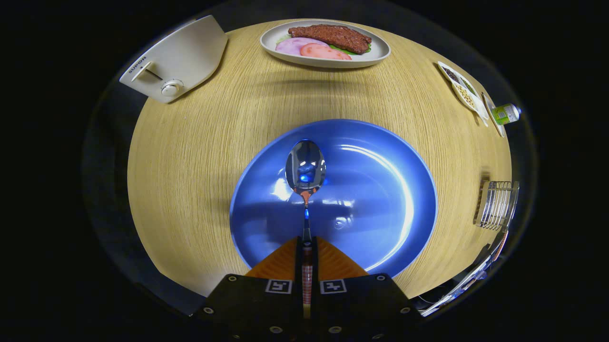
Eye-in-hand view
Does this frame include the wooden table? True or false?
Answer:
True
How far away from the viewer does the blue plate at pixel 380,190 sit? Use m. Reply in plain English.
Answer:
The depth is 0.144 metres.
At what distance from the camera does pixel 306,140 appear? Use m. Reply in plain English.
Answer:
0.132 metres, roughly.
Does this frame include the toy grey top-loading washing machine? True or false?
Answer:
False
